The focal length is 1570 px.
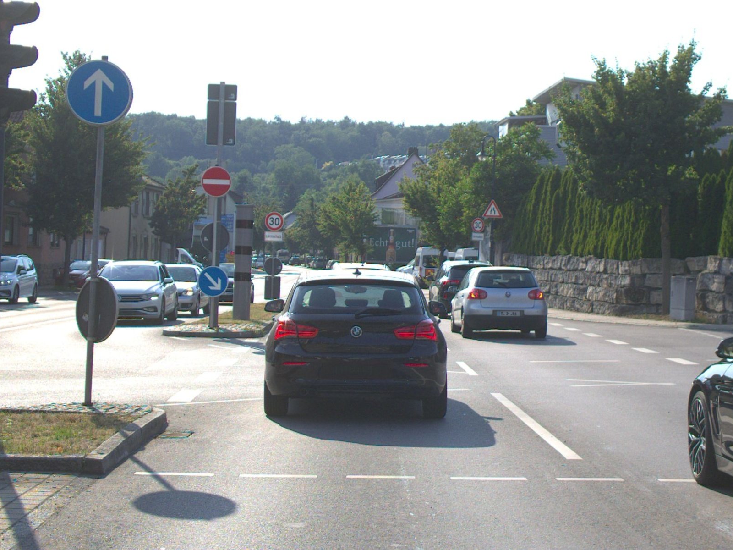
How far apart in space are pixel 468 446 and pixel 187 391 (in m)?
5.52

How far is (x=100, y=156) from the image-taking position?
72905 millimetres

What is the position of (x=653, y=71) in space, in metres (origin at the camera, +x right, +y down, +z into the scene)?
(7.85, -5.54, 42.89)

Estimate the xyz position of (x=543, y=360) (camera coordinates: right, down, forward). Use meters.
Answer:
(2.78, 1.33, 24.63)

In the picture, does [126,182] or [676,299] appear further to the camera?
[126,182]

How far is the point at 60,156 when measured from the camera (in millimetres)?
72947

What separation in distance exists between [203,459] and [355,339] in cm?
271

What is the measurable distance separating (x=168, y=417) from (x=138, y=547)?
5.49 m

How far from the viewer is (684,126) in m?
42.9

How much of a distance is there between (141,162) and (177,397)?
193 ft

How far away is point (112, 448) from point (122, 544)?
3.19 meters

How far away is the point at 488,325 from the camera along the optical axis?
103 ft

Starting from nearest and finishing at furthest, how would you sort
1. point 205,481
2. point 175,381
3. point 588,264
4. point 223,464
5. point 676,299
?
point 205,481 → point 223,464 → point 175,381 → point 676,299 → point 588,264

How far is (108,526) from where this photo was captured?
8.85 metres

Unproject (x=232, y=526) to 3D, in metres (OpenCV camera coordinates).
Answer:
(-0.76, 1.42, 8.93)

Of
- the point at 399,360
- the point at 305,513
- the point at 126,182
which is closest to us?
the point at 305,513

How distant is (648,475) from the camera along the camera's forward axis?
1122cm

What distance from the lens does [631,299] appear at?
47.6 metres

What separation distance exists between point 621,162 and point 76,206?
118ft

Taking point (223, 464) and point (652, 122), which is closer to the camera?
point (223, 464)

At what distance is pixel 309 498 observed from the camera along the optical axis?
1006cm

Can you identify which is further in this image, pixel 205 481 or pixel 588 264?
pixel 588 264

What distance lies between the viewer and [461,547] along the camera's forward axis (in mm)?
8410
